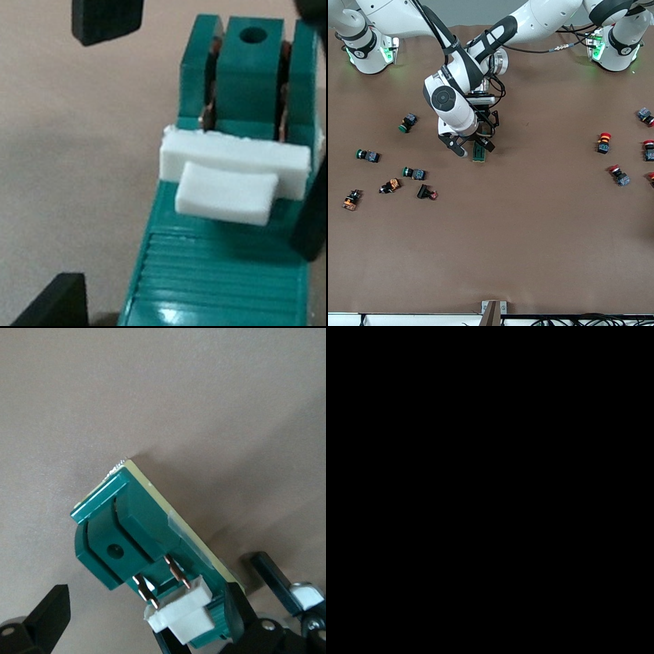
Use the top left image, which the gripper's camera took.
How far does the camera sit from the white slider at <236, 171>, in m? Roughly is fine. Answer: Looks like 0.13 meters.
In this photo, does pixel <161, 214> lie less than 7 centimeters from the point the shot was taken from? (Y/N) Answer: N.
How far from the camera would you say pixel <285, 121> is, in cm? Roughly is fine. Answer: The camera is 16 centimeters from pixel <285, 121>.
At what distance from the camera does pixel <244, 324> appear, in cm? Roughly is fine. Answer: I'd say 12 centimeters.
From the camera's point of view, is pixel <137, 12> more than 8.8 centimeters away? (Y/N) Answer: Y.
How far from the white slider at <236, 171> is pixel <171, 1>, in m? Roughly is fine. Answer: Around 0.16 meters, point to point.
